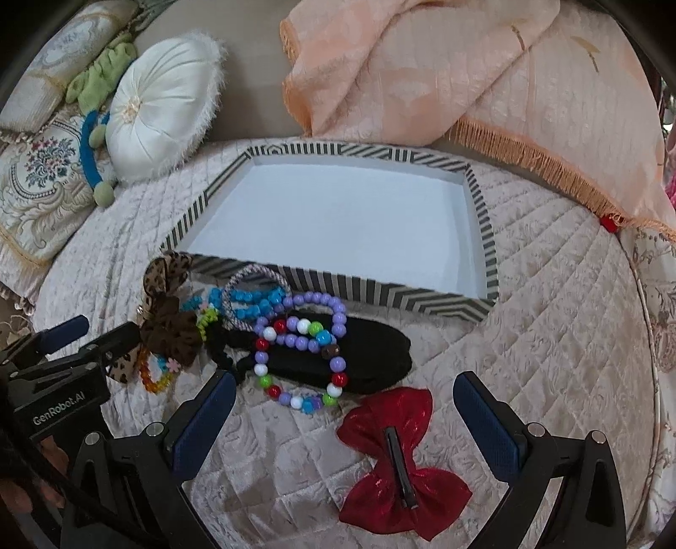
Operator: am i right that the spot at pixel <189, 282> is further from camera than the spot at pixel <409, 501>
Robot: yes
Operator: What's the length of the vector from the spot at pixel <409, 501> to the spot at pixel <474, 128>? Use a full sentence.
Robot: The direct distance between the spot at pixel <409, 501> and the spot at pixel <474, 128> works out to 46.3 cm.
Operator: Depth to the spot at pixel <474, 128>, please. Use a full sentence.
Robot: The spot at pixel <474, 128> has a depth from the camera of 30.5 cm.
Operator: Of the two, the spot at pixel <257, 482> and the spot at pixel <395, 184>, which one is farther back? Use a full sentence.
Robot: Measured from the camera, the farther of the spot at pixel <257, 482> and the spot at pixel <395, 184> is the spot at pixel <395, 184>.
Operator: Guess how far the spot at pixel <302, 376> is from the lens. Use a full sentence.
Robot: Looking through the camera, the spot at pixel <302, 376> is about 16.9 cm away.
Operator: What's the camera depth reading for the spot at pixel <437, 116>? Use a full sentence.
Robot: The spot at pixel <437, 116> lies at roughly 30.9 cm from the camera.
